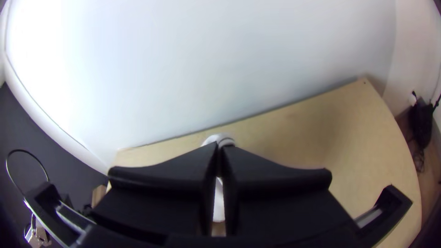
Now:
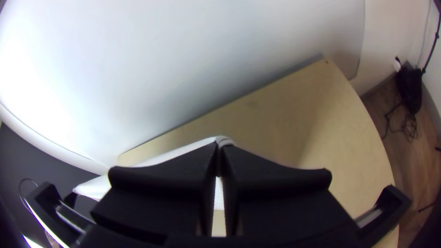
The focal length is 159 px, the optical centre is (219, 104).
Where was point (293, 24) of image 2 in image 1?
[340, 39]
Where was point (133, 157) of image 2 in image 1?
[134, 157]
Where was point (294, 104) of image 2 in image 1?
[335, 119]
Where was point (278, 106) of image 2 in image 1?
[319, 120]
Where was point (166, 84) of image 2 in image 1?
[201, 75]
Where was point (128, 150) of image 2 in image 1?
[129, 149]
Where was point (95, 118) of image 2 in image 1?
[103, 100]
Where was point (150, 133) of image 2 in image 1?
[162, 133]
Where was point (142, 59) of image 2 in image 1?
[184, 37]
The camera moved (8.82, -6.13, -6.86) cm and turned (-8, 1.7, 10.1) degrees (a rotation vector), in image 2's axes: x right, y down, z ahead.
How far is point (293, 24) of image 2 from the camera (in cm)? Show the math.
Same point in image 1: (340, 39)
Lens distortion: too large to triangulate
Estimated depth ≈ 36.9 cm
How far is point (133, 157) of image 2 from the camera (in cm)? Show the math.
Same point in image 1: (134, 157)
Lens distortion: too large to triangulate
Estimated depth ≈ 71.7 cm
